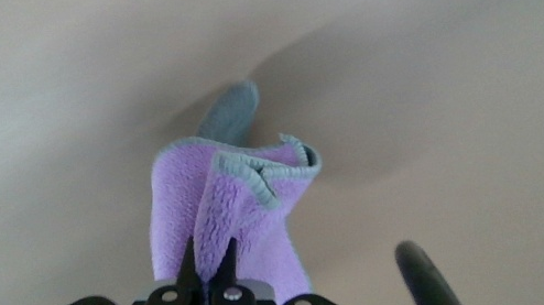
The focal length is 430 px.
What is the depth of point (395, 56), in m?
0.304
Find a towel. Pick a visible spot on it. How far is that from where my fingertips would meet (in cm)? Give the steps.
Where the fingertips would meet: at (212, 257), depth ≈ 16.4 cm
Towel: at (219, 188), depth ≈ 14.6 cm
Forward = object depth - fingertip depth = 14.6 - 16.4 = -1.8 cm
Right of the fingertips ≈ 0.4 cm
Down from the fingertips ≈ -3.0 cm
Total distance = √(forward² + right² + down²) = √((-1.8)² + 0.4² + (-3.0)²) = 3.5 cm
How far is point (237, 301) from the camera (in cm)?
11.3
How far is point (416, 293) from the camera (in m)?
0.160
